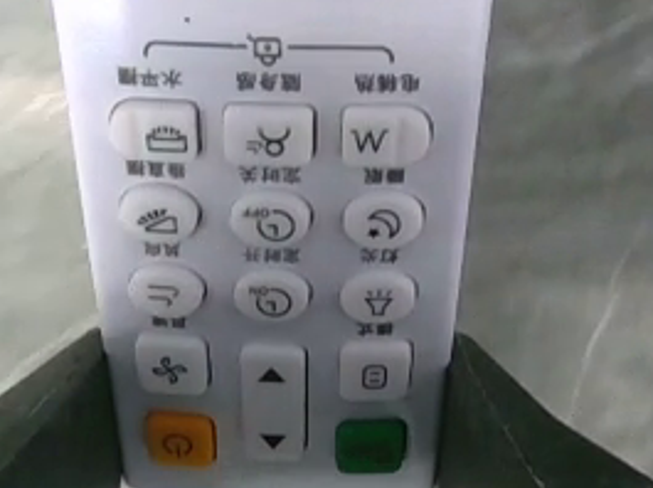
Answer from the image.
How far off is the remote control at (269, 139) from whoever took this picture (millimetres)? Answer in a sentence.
The z-distance from the camera to the remote control at (269, 139) is 110 mm.

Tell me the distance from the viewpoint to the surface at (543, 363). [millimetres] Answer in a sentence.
Along the camera's viewing axis, the surface at (543, 363) is 184 mm out.

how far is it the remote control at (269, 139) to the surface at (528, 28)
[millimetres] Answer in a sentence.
The actual distance between the remote control at (269, 139) and the surface at (528, 28) is close to 63 mm.

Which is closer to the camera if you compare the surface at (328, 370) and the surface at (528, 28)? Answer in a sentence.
Of the surface at (528, 28) and the surface at (328, 370), the one nearer the lens is the surface at (328, 370).

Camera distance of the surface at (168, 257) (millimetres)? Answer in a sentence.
The distance from the camera to the surface at (168, 257) is 119 mm.

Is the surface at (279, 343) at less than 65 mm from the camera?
nope

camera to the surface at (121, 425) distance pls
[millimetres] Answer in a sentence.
The surface at (121, 425) sits 131 mm from the camera.

